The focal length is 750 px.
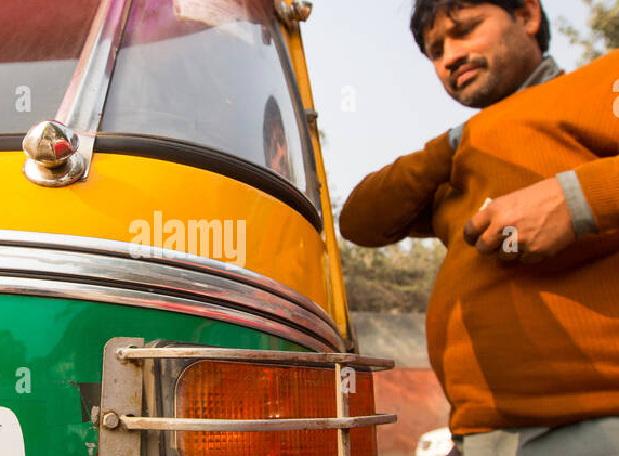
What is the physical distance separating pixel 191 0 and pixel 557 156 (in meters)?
0.91

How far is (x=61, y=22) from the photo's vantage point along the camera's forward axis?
5.84 feet

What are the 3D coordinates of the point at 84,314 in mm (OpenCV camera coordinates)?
(-347, 133, 1112)

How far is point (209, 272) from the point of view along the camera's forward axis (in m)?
1.25

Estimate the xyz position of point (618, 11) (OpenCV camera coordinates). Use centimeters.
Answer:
(623, -440, 1717)

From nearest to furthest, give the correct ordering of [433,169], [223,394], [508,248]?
[223,394], [508,248], [433,169]

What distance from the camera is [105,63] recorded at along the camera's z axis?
1502mm

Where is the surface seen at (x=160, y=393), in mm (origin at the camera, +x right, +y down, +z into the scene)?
(-222, 248, 1084)

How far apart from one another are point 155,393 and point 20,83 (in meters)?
0.93

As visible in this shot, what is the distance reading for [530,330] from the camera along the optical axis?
1.71m

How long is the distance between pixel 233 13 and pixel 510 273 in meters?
0.91

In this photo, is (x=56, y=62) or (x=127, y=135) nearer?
(x=127, y=135)

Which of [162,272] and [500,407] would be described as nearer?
[162,272]

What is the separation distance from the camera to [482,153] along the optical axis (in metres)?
1.95

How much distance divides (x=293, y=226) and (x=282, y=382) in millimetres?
435

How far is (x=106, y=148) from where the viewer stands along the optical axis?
1.29m

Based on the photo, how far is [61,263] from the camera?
1116mm

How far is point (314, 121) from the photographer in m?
2.29

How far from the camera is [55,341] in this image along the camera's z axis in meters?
1.09

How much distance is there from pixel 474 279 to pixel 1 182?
1.12 m

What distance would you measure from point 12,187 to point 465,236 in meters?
0.98

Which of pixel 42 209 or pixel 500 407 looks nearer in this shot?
pixel 42 209

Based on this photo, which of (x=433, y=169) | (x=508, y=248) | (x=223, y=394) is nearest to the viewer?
(x=223, y=394)
